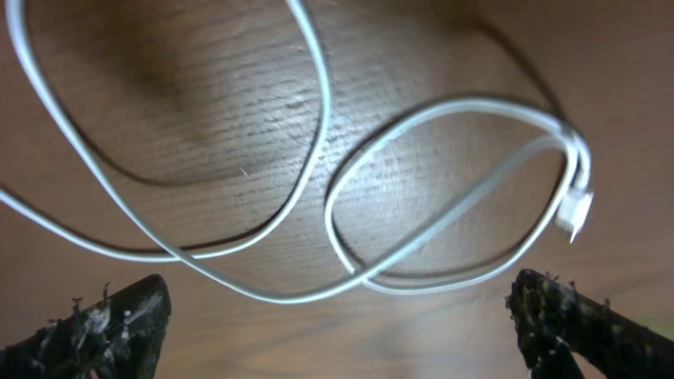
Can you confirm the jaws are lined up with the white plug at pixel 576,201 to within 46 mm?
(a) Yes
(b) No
b
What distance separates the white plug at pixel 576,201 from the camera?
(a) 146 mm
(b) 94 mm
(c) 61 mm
a
